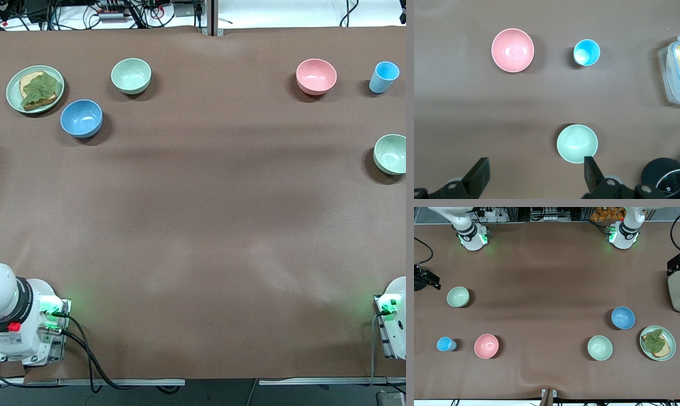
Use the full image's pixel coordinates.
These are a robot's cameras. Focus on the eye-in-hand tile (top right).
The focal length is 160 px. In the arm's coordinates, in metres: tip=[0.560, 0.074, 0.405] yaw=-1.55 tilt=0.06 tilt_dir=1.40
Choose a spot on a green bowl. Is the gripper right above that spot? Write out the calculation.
Green bowl: at (577, 143)
Going straight down, the gripper lands at: (550, 105)
Gap right in the picture ≈ 0.094 m
Gap up in the picture ≈ -0.139 m
Picture right, in the arm's axes = (cos(yaw), sin(yaw)) = (cos(-1.55), sin(-1.55)) = (0.021, -1.000)
Picture up, in the arm's axes = (-sin(yaw), cos(yaw)) = (1.000, 0.021)
Move = gap right * picture right + gap up * picture up = 0.094 * (0.021, -1.000) + (-0.139) * (1.000, 0.021) = (-0.137, -0.097) m
New position = tip + move = (0.560, 0.074) + (-0.137, -0.097) = (0.423, -0.023) m
Length of the move = sqrt((-0.137)^2 + (-0.097)^2) = 0.168 m
Lined up (within 0.02 m)? 0.168 >= 0.02, so no
